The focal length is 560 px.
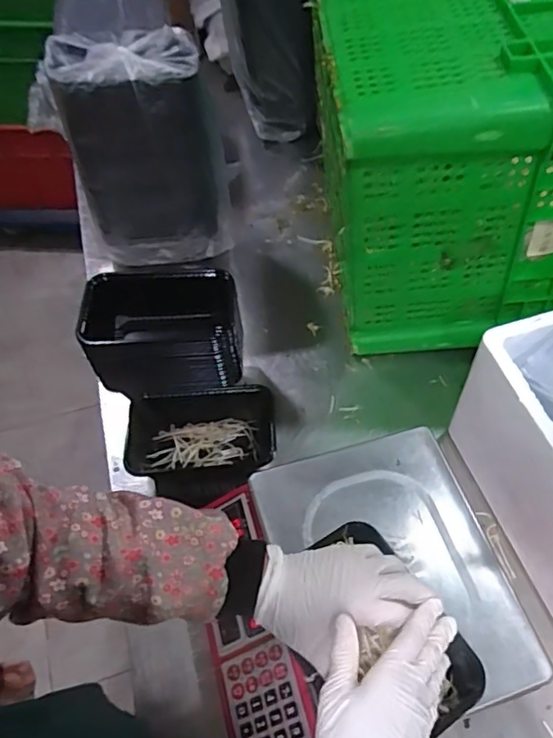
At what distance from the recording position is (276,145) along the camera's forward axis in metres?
1.227

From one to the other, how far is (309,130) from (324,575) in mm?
997

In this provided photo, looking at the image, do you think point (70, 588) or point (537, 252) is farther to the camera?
point (537, 252)

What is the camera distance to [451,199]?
654 millimetres

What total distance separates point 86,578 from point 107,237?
0.623 metres

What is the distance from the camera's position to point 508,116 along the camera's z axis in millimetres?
575

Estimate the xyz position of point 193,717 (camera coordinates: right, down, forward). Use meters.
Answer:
(-0.084, 0.366, 0.565)

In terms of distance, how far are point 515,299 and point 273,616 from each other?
0.567 m

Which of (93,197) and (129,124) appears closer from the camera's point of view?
(129,124)

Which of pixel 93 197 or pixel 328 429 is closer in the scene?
pixel 328 429

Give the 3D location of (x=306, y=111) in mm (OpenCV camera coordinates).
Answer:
(71, -498, 1156)

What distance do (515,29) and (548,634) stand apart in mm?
701

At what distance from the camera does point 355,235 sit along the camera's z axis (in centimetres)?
70.1

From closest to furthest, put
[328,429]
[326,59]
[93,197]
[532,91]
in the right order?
[532,91] → [326,59] → [328,429] → [93,197]

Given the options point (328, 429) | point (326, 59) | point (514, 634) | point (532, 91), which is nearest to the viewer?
point (514, 634)

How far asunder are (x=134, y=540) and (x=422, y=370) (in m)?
0.539

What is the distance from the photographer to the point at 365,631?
42.2 cm

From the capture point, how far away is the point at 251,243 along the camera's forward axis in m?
1.022

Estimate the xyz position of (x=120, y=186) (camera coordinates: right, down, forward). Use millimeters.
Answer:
(-211, -250, 847)

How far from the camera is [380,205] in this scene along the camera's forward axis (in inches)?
26.07

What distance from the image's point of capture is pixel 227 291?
0.754 metres

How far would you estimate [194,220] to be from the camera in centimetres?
89.8

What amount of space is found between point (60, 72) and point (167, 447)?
0.473 m
